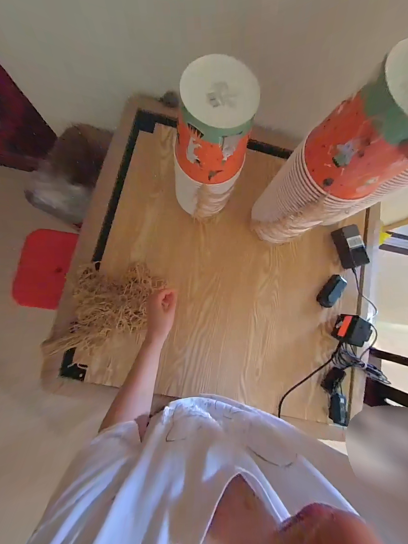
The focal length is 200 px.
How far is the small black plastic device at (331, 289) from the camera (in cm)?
61.3
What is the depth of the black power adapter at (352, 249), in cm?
61.1
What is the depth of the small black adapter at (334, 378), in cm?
56.7
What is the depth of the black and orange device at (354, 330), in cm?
57.4
